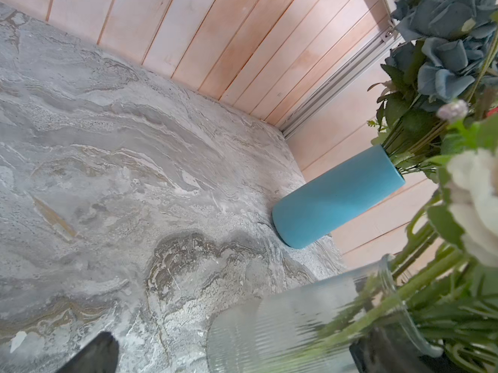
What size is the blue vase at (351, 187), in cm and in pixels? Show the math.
True span: about 21.1 cm
Endpoints: (277, 231), (392, 164)
Apparent span = sqrt((392 - 277)^2 + (231 - 164)^2) = 133 px
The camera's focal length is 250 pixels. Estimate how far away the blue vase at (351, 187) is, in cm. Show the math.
Distance = focal length * true span / apparent span = 250 * 21.1 / 133 = 39.7 cm
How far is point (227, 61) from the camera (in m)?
0.552
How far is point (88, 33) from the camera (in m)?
0.409
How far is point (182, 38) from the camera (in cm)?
47.4
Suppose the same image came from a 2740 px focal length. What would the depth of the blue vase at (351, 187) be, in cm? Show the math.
Distance = focal length * true span / apparent span = 2740 * 21.1 / 133 = 434.7 cm
